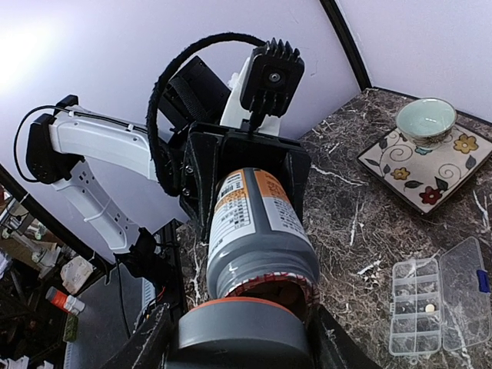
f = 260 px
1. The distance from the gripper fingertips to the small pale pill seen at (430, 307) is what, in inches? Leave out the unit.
11.7
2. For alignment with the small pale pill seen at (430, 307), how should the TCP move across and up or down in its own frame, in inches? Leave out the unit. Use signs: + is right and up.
[9.4, -6.1]
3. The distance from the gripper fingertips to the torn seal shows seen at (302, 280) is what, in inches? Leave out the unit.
1.1
